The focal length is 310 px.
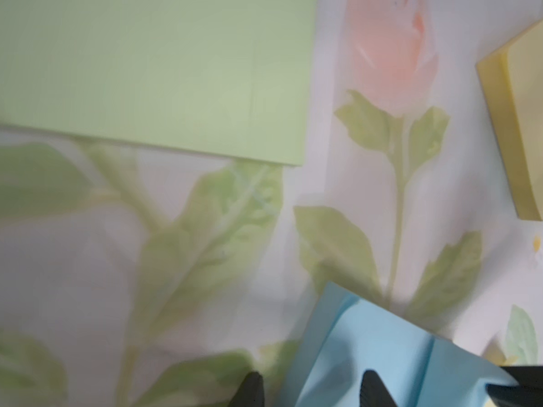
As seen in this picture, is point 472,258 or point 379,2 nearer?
point 379,2

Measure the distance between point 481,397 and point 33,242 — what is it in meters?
0.146

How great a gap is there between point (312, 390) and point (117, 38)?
11.1cm

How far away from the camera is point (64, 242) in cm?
8.2

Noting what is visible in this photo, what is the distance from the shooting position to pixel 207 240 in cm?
9.2

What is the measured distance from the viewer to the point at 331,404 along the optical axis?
10.3cm

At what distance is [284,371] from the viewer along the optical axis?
101 millimetres

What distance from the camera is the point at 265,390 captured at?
99 mm

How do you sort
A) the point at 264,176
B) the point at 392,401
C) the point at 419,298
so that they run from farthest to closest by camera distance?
the point at 419,298 > the point at 264,176 > the point at 392,401

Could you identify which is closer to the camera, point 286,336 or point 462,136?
point 286,336

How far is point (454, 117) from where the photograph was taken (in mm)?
122

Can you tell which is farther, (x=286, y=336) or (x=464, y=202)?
(x=464, y=202)

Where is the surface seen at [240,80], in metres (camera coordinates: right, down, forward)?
(-0.008, -0.033, 0.092)

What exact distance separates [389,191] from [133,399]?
10.1 centimetres

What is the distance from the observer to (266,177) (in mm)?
97

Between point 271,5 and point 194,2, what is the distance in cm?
2.2

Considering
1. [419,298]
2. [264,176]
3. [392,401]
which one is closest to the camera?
[392,401]

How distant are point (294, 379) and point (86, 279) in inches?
2.63

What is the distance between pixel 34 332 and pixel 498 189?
176 millimetres

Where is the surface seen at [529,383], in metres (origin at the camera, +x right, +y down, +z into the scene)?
(0.087, 0.057, 0.089)

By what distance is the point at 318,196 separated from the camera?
0.337 feet

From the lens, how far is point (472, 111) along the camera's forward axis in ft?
0.411

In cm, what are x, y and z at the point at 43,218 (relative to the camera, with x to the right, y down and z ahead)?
(-5.2, 0.4, 8.0)
